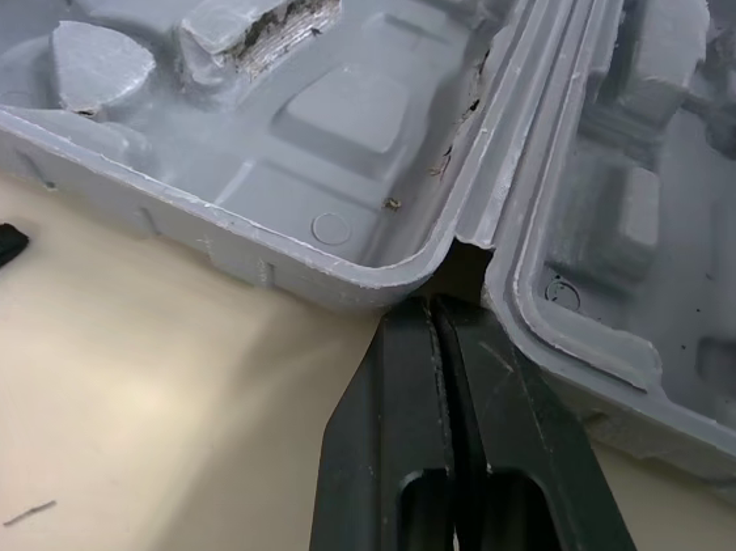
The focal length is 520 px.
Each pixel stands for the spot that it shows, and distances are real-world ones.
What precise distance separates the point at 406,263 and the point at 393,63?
0.07 m

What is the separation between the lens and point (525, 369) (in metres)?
0.07

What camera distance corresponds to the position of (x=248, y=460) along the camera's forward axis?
8.5 cm

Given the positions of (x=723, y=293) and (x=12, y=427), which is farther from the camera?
(x=723, y=293)

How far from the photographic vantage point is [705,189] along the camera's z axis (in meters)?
0.13

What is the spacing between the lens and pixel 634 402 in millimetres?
77

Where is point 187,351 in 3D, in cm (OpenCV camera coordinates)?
(-3.2, 1.3, 9.3)

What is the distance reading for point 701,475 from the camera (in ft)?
0.28

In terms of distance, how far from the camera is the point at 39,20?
11.7 cm

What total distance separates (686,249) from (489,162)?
5.5 cm

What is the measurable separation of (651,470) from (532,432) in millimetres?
44

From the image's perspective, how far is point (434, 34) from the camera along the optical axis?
0.14 metres

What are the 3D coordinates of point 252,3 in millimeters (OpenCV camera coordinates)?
(-27, -63, 118)

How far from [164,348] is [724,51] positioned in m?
0.18

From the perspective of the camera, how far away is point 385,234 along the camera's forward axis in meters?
0.10

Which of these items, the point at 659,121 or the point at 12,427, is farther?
the point at 659,121

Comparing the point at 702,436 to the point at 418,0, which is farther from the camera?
the point at 418,0
